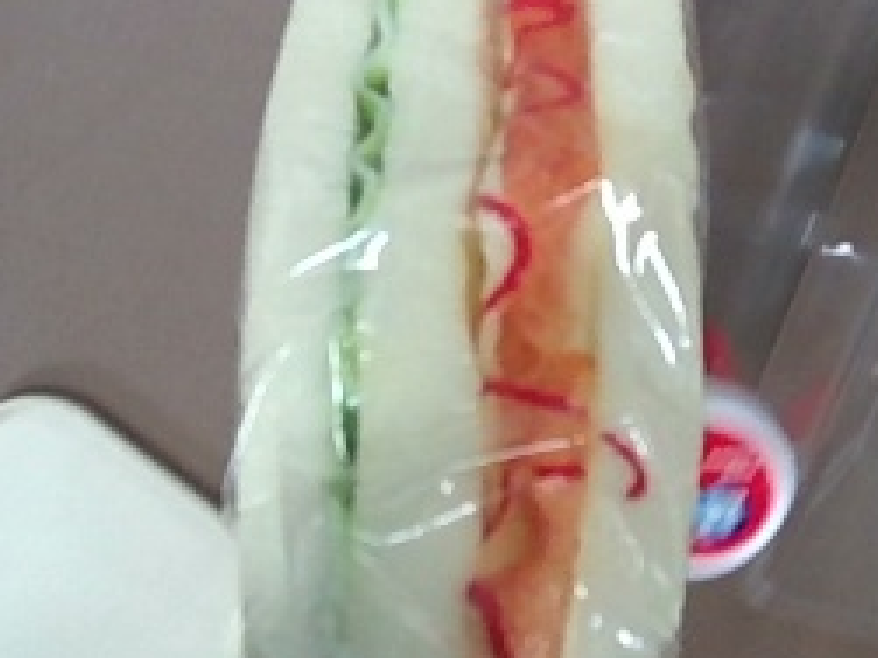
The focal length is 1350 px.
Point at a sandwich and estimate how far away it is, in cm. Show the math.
Position in the image: (473, 236)
Edges: (236, 455), (697, 455)
Size in the image = 697 - 236 = 461 px
Physical size ~ 4.6 cm
Depth = focal length * physical size / size in the image = 1350 * 4.6 / 461 = 13.5 cm
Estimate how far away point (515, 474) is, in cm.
12.9
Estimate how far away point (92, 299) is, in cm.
54.7
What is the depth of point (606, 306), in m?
0.14
